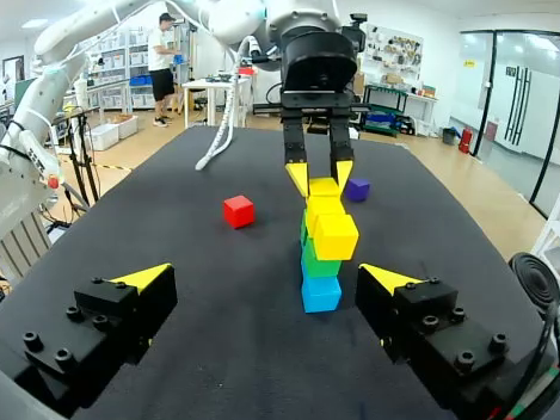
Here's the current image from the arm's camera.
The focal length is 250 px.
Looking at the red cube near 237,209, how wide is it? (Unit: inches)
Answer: 1.6 in.
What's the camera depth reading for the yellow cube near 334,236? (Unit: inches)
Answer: 7.7 in.
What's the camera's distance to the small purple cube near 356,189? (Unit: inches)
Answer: 16.0 in.
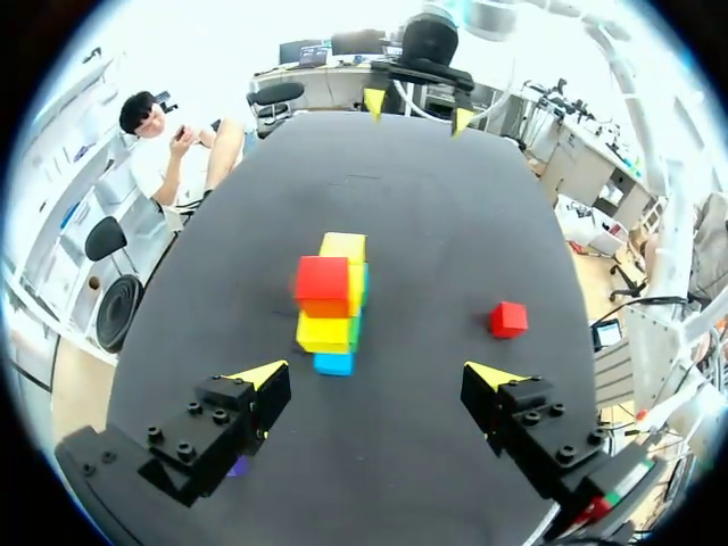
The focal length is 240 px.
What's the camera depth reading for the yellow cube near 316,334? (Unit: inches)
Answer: 5.9 in.
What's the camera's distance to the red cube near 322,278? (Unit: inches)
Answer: 5.5 in.
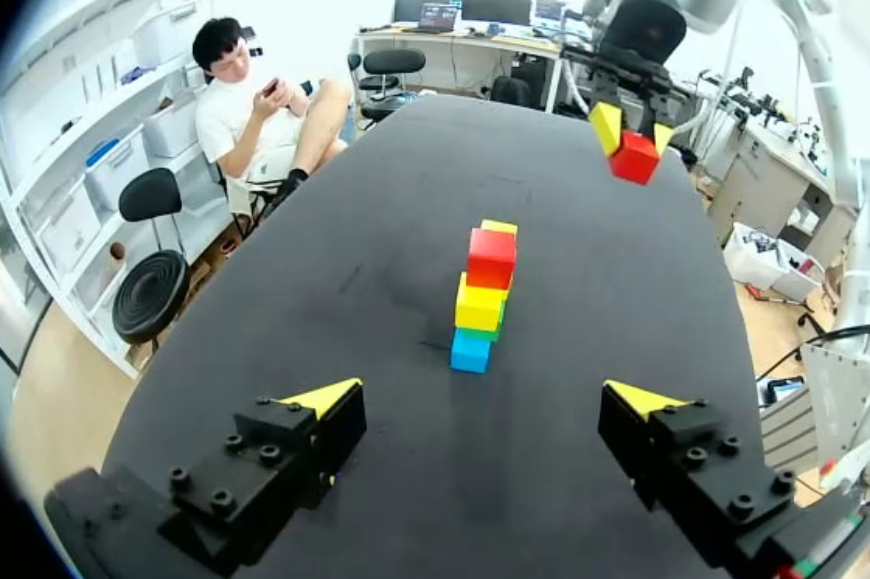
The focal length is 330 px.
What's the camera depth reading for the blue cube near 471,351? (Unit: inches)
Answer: 10.2 in.
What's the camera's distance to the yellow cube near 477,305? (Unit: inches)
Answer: 8.7 in.
